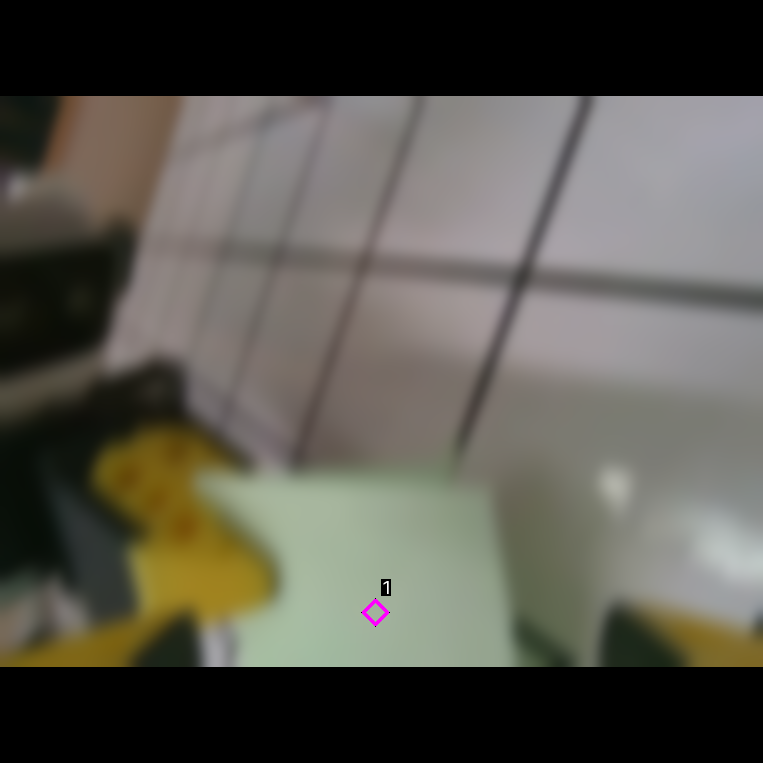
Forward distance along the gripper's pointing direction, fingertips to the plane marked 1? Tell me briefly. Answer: 41 millimetres in the pointing direction.
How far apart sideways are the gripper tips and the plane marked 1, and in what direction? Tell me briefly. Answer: It's 6 millimetres to the left.
